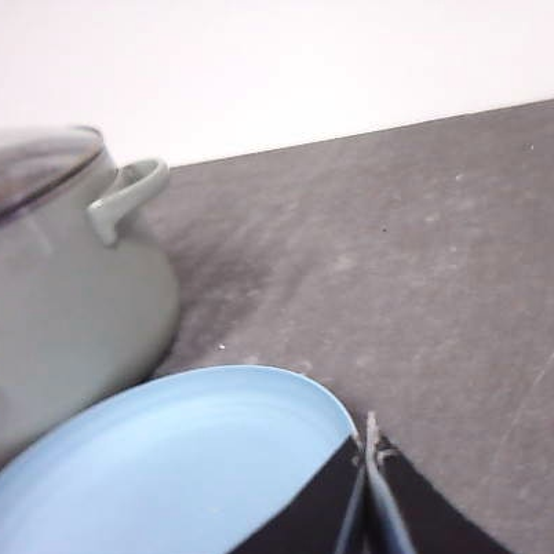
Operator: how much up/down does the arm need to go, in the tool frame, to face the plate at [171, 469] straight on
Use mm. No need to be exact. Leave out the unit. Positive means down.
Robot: 112
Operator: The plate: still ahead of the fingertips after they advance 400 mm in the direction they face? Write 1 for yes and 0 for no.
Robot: 0
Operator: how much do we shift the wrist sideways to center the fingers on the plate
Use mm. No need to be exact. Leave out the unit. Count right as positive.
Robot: -101
